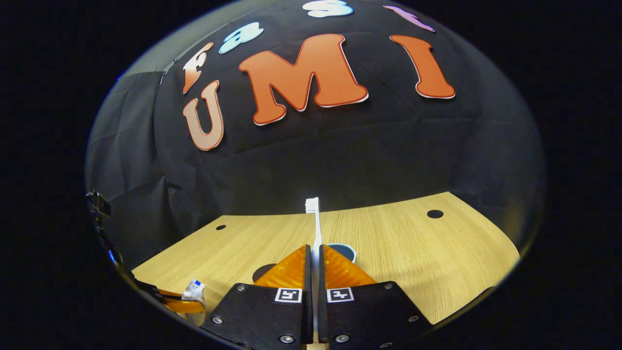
Would you say the surface at [349, 230] or the surface at [250, 157] is farther from the camera?
The surface at [250, 157].

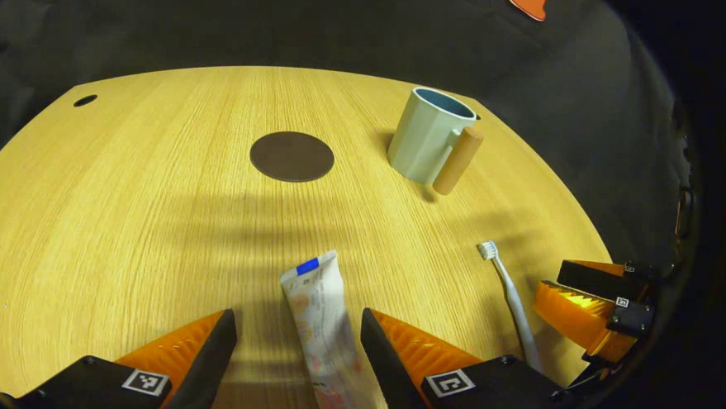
Would you say the toothpaste located at [327, 348] or the surface at [393, 201] is farther from the camera?
The surface at [393, 201].

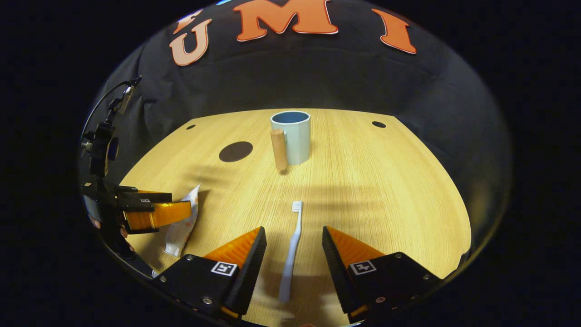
Would you say the surface at [245, 110] or the cup located at [292, 138] is farther from the camera?
The surface at [245, 110].

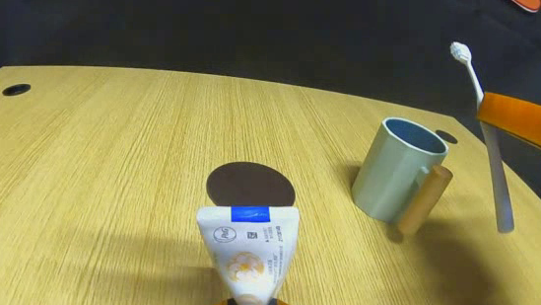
Would you say the pale blue cup located at [398, 168] or the surface at [243, 136] is farther from the camera?
The surface at [243, 136].

